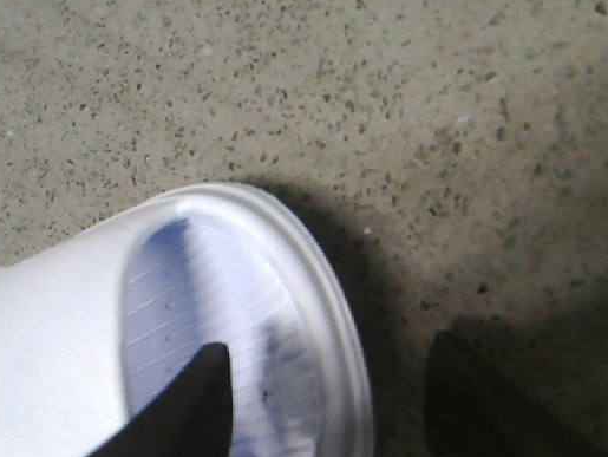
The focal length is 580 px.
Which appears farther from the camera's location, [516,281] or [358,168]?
[358,168]

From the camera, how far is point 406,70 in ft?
0.488

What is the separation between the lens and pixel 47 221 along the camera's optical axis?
227 mm

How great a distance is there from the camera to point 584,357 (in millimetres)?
113

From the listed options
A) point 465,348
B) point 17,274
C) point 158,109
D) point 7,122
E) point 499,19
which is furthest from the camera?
point 7,122

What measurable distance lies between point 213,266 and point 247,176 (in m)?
0.035

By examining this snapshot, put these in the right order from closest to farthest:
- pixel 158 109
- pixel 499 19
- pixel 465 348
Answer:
pixel 465 348
pixel 499 19
pixel 158 109

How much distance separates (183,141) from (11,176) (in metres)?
0.100

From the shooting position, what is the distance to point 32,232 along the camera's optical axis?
0.231m

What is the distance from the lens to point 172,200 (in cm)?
15.3

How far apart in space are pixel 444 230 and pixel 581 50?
49mm

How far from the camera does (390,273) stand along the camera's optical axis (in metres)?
0.140

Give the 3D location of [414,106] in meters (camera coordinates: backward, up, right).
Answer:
(-0.145, 0.031, 0.028)

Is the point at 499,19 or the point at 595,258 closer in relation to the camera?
the point at 595,258

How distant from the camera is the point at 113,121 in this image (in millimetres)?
216

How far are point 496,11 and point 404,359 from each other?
8.6 cm

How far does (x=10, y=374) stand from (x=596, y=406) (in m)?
0.129

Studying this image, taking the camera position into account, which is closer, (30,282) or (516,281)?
(516,281)

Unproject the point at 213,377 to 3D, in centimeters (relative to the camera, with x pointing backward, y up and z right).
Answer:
(-9.8, -2.5, -1.5)

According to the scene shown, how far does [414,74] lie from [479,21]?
0.065 ft

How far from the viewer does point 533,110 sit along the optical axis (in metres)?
0.128

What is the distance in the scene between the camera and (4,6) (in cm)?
28.1

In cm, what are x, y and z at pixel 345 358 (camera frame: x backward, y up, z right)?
(-11.7, -2.6, 0.8)
